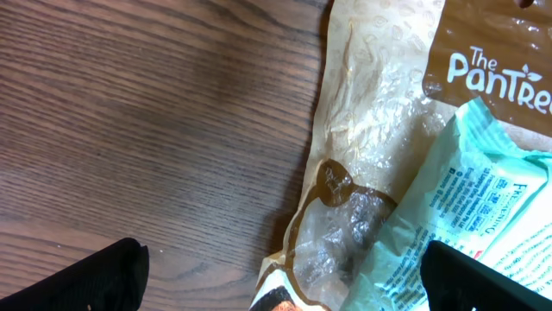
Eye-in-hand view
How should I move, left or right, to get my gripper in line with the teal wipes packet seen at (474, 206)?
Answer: I'd say right.
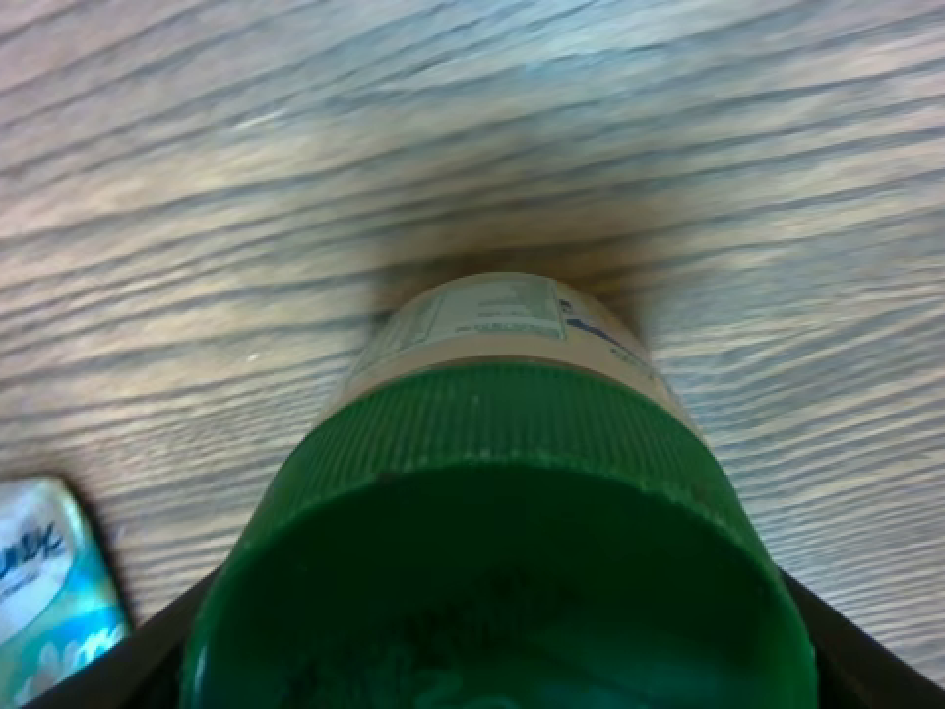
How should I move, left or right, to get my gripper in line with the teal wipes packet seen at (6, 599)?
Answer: I'd say left.
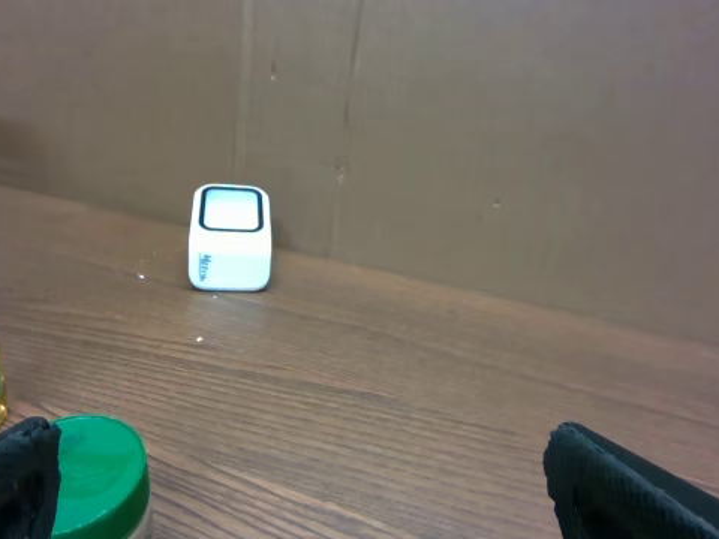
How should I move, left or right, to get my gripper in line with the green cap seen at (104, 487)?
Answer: I'd say left.
